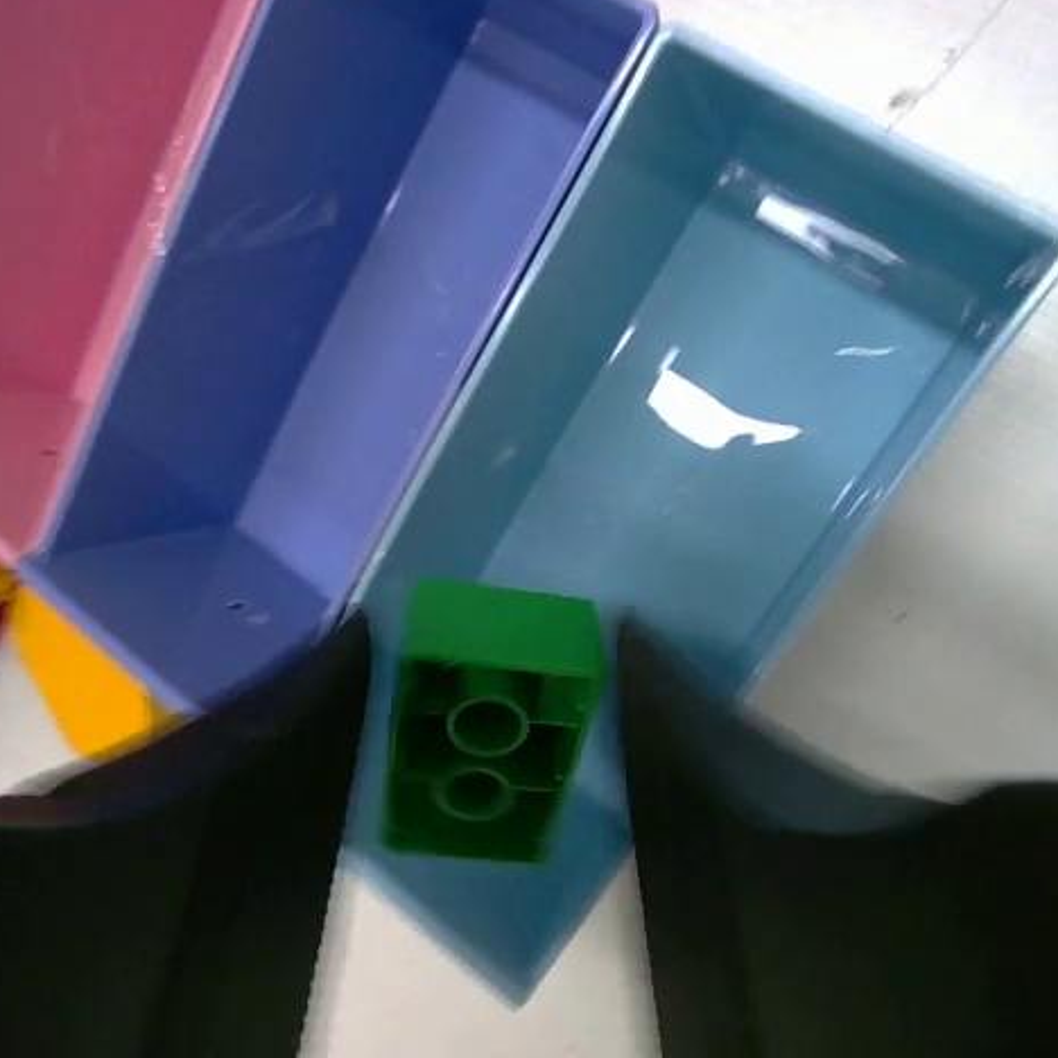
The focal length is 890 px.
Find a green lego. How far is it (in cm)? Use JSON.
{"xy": [505, 668], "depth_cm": 13.5}
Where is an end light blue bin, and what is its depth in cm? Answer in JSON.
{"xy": [769, 295], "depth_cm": 20.9}
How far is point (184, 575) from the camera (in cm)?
23.4
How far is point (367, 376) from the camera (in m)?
0.25
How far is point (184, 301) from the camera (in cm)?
19.7
